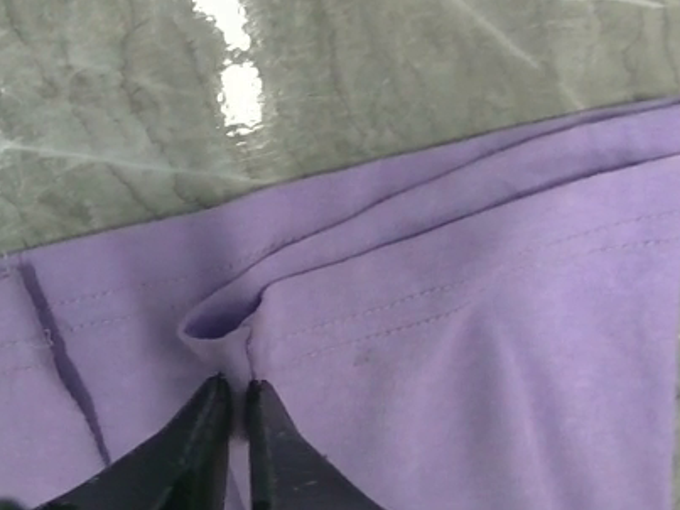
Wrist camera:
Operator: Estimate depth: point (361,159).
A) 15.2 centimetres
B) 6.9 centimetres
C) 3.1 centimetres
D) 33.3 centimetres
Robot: A) 15.2 centimetres
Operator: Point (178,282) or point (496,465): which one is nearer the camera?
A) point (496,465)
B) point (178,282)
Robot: B) point (178,282)
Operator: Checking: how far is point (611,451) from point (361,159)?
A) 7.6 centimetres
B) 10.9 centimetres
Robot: B) 10.9 centimetres
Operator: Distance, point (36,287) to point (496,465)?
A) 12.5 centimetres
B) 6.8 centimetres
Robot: A) 12.5 centimetres
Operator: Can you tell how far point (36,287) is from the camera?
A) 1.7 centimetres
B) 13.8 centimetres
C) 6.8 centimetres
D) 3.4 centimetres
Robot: B) 13.8 centimetres
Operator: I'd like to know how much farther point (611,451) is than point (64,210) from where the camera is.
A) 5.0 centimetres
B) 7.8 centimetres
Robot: A) 5.0 centimetres
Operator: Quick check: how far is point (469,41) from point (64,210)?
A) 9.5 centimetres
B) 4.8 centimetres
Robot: A) 9.5 centimetres
